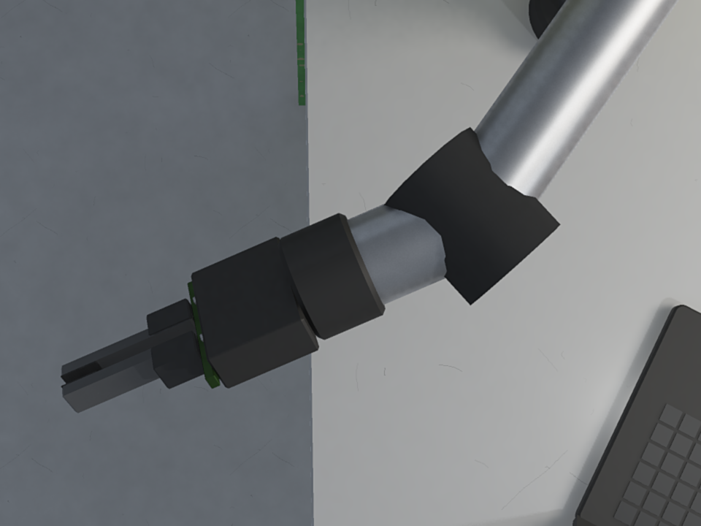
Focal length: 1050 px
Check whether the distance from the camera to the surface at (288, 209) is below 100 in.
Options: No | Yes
Yes

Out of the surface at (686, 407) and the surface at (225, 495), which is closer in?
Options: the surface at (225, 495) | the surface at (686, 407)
the surface at (686, 407)

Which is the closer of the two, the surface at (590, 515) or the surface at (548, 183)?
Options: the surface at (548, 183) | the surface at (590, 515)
the surface at (548, 183)

